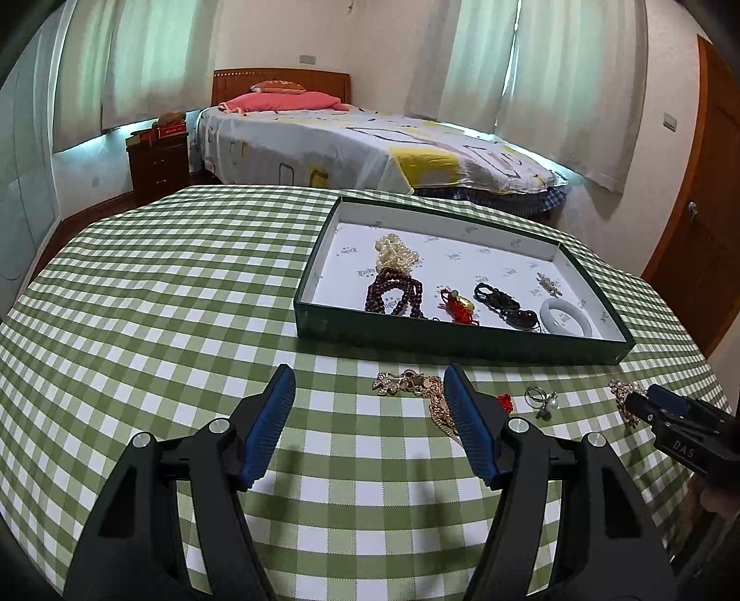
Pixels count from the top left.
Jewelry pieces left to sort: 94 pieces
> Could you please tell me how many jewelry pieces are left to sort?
94 pieces
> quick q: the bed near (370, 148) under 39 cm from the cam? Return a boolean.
False
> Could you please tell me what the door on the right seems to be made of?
Brown wood
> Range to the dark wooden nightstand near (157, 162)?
Approximately 136.7 cm
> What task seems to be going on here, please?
Sorting jewelry into a box
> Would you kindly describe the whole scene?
A table with a green and white checked cover stands in a bedroom, holding a shallow open box with beads, cords and a white ring-shaped item inside. More small pieces of jewelry lie on the table in front of it, near the dark gripper fingers. Behind are a bed with a patterned cover, pale curtains and a small dark wooden cabinet.
